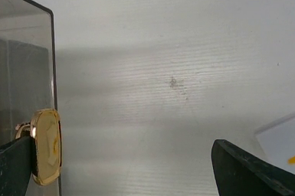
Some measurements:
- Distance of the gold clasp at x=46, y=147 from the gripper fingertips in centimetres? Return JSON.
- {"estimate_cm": 3.9}
